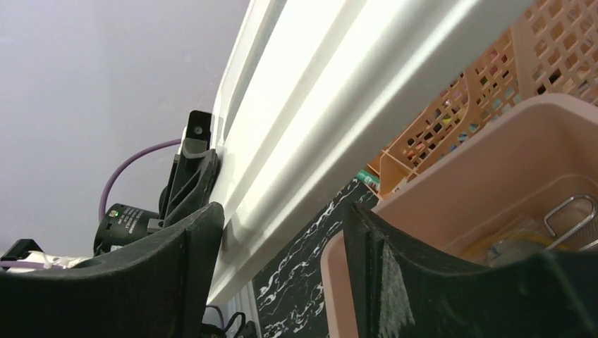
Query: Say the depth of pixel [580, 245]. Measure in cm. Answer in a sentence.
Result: The camera sees pixel [580, 245] at a depth of 28.7 cm.
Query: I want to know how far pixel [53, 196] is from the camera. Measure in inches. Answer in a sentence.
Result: The distance from the camera to pixel [53, 196] is 26.2 in.
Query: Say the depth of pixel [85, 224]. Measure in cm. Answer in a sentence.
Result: From the viewpoint of this photo, pixel [85, 224] is 70.4 cm away.
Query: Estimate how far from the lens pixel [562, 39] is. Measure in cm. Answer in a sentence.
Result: Pixel [562, 39] sits 30.0 cm from the camera.
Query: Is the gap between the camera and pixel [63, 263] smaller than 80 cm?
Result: yes
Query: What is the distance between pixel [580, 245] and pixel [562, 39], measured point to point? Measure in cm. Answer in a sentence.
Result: distance from pixel [580, 245] to pixel [562, 39] is roughly 20.2 cm
